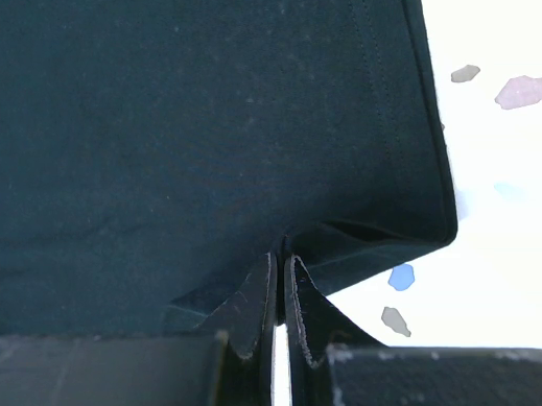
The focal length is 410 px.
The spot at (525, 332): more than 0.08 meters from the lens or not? Yep.
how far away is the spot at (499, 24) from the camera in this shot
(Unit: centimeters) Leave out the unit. 14.5
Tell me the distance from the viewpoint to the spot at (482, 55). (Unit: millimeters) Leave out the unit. 150
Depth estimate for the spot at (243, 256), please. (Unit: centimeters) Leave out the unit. 22.9
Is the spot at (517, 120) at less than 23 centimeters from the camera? Yep.
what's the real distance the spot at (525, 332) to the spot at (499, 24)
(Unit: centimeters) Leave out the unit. 13.0
